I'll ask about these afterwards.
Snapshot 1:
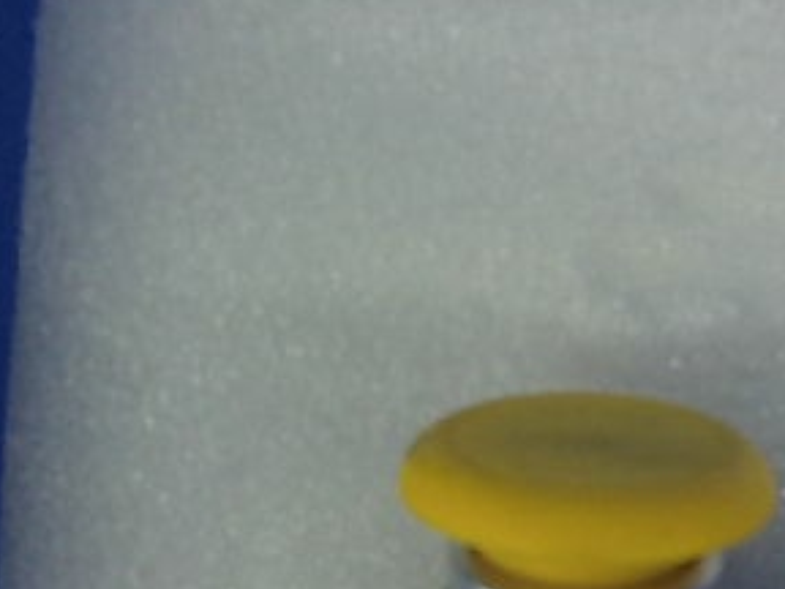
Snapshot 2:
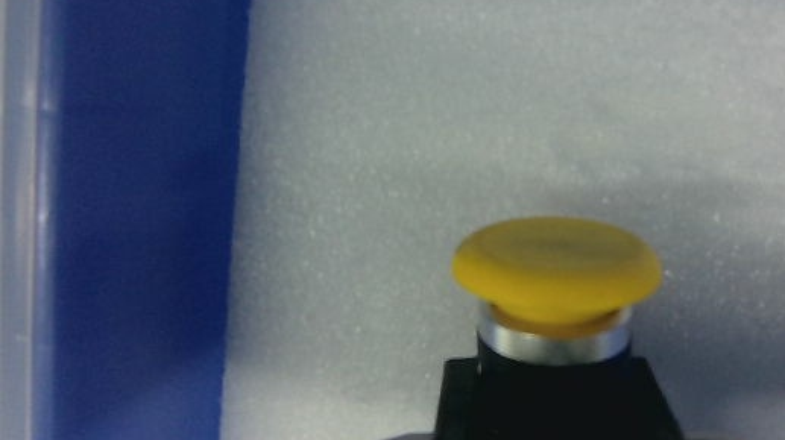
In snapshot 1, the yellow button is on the right.
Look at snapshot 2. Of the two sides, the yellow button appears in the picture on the right.
